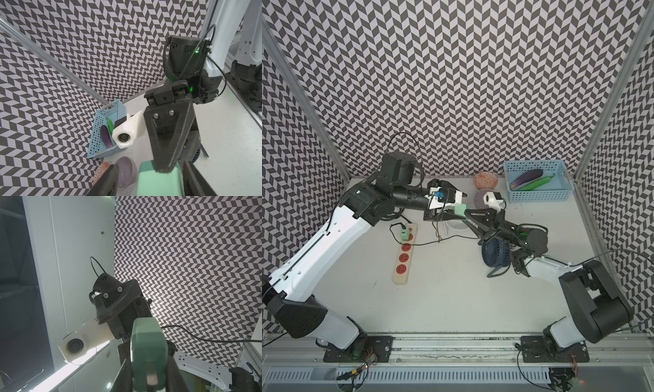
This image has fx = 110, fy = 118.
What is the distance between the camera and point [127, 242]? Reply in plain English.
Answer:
The depth is 75.6 cm.
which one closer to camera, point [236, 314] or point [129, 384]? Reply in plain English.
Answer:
It's point [129, 384].
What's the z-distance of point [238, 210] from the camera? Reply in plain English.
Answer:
Around 44.3 cm.
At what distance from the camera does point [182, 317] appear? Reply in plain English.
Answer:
Somewhere near 66.6 cm.
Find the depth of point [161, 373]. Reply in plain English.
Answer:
Approximately 7.3 cm.
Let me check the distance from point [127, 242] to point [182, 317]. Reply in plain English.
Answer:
approx 58.5 cm
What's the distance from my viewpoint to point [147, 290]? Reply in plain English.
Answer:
I'd say 75.5 cm.
